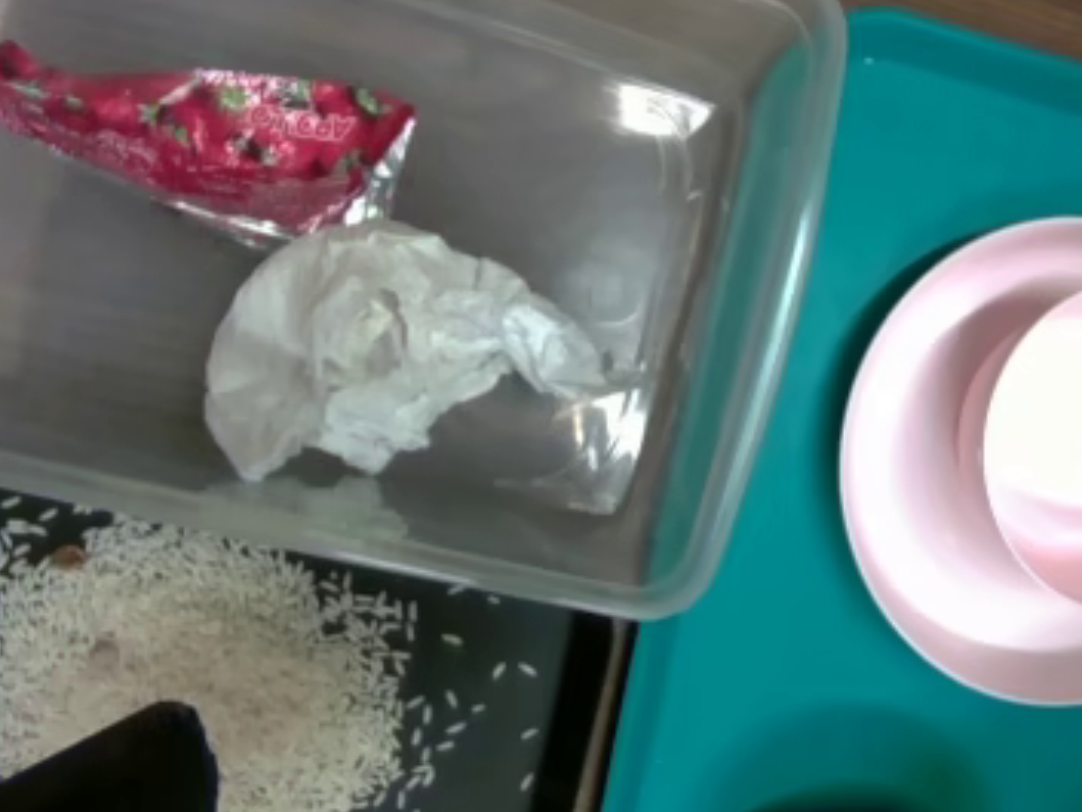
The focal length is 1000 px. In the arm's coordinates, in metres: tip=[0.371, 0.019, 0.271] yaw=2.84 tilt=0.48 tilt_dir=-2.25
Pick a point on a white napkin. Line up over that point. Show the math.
White napkin: pixel (378, 326)
Going straight down, the gripper lands at: (548, 484)
Offset right in the image: about -0.055 m
Offset up in the image: about 0.054 m
Image right, in the arm's axes = (cos(yaw), sin(yaw)) = (cos(2.84), sin(2.84)) = (-0.955, 0.297)
Image up, in the arm's axes = (-sin(yaw), cos(yaw)) = (-0.297, -0.955)
Move = offset right * image right + offset up * image up = -0.055 * (-0.955, 0.297) + 0.054 * (-0.297, -0.955) = (0.036, -0.068) m
New position = tip + move = (0.371, 0.019) + (0.036, -0.068) = (0.407, -0.049) m
Length of the move = sqrt(0.036^2 + (-0.068)^2) = 0.077 m
Lined up before moving (within 0.02 m)? 0.077 >= 0.02, so no
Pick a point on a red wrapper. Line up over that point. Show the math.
Red wrapper: pixel (265, 148)
Going straight down, the gripper lands at: (548, 484)
Offset right in the image: about -0.092 m
Offset up in the image: about 0.112 m
Image right, in the arm's axes = (cos(yaw), sin(yaw)) = (cos(2.84), sin(2.84)) = (-0.955, 0.297)
Image up, in the arm's axes = (-sin(yaw), cos(yaw)) = (-0.297, -0.955)
Move = offset right * image right + offset up * image up = -0.092 * (-0.955, 0.297) + 0.112 * (-0.297, -0.955) = (0.055, -0.134) m
New position = tip + move = (0.371, 0.019) + (0.055, -0.134) = (0.426, -0.115) m
Length of the move = sqrt(0.055^2 + (-0.134)^2) = 0.145 m
Lined up before moving (within 0.02 m)? 0.145 >= 0.02, so no
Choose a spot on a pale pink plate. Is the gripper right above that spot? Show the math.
Pale pink plate: pixel (1000, 632)
Going straight down, the gripper lands at: (548, 484)
Offset right in the image: about 0.174 m
Offset up in the image: about -0.059 m
Image right, in the arm's axes = (cos(yaw), sin(yaw)) = (cos(2.84), sin(2.84)) = (-0.955, 0.297)
Image up, in the arm's axes = (-sin(yaw), cos(yaw)) = (-0.297, -0.955)
Move = offset right * image right + offset up * image up = 0.174 * (-0.955, 0.297) + (-0.059) * (-0.297, -0.955) = (-0.149, 0.108) m
New position = tip + move = (0.371, 0.019) + (-0.149, 0.108) = (0.222, 0.127) m
Length of the move = sqrt((-0.149)^2 + 0.108^2) = 0.184 m
Lined up (within 0.02 m)? 0.184 >= 0.02, so no
